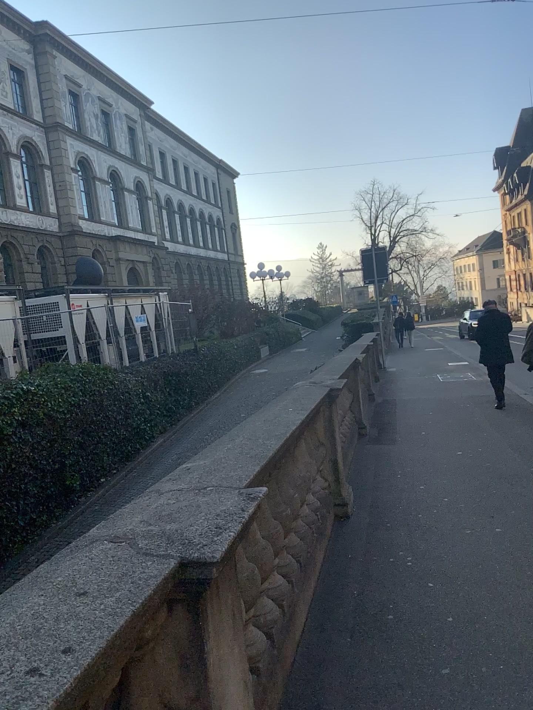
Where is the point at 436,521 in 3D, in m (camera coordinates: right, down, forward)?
(1.25, 1.28, 4.32)

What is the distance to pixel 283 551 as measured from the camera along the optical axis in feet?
9.55

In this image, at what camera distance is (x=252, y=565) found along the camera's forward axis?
2029 millimetres

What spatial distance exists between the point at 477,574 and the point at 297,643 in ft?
4.17

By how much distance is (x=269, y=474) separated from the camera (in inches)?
106

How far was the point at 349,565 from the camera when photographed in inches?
145

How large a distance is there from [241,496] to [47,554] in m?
0.59

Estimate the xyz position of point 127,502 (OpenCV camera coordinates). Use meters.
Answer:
(-0.42, 0.48, 1.81)

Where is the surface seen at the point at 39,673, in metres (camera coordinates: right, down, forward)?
(-0.35, 0.50, 0.91)

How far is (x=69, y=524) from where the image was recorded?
168cm

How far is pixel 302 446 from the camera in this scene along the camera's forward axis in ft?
12.5

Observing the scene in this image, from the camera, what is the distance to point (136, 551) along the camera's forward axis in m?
1.35

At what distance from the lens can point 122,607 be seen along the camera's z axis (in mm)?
1104

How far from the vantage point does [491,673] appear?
2533 mm

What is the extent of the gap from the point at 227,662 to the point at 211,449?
83cm
